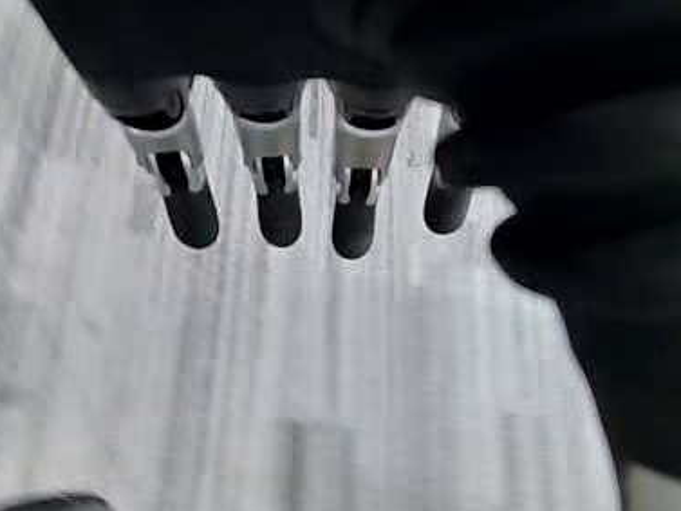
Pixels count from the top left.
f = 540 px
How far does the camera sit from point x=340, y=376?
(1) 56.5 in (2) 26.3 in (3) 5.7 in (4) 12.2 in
(2) 26.3 in
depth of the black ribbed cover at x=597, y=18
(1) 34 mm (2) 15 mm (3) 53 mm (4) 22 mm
(3) 53 mm
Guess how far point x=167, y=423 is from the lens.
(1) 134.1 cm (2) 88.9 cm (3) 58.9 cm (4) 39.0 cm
(3) 58.9 cm
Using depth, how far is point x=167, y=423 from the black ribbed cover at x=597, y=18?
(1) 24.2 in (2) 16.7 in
(1) 24.2 in
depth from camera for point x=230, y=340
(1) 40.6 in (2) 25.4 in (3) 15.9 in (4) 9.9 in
(2) 25.4 in
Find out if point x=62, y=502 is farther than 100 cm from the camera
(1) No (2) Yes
(1) No
